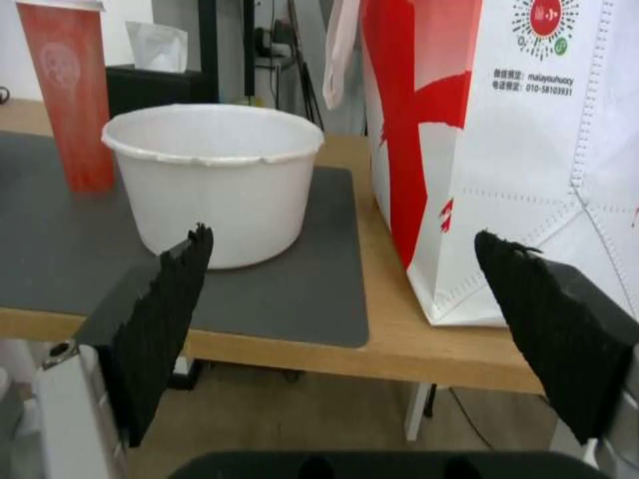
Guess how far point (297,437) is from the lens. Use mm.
1130
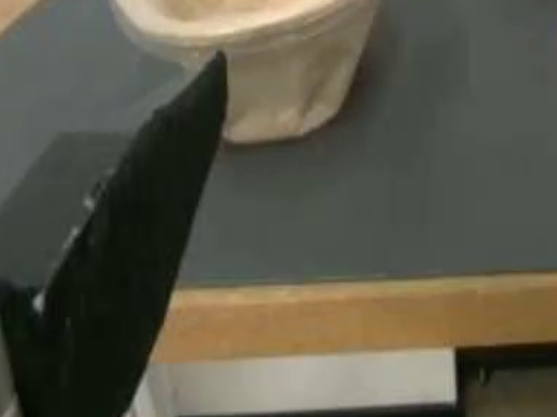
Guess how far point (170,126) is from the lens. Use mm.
119
